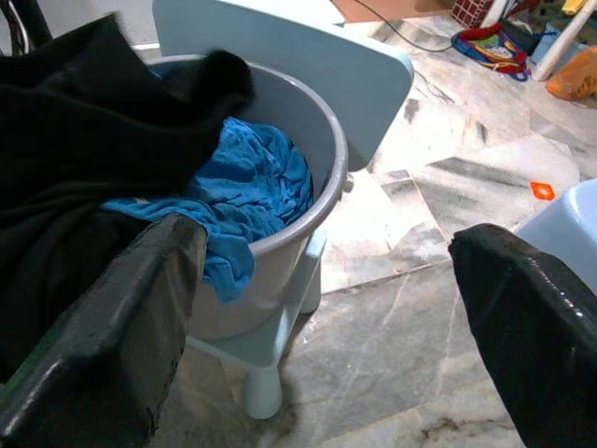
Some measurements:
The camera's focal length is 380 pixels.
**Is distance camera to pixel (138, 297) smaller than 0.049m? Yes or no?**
No

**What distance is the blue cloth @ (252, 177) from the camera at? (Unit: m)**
0.437m

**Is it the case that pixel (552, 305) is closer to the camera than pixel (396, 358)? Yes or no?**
Yes

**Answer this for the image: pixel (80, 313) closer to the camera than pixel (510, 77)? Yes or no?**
Yes

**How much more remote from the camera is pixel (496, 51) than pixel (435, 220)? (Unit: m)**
0.493m

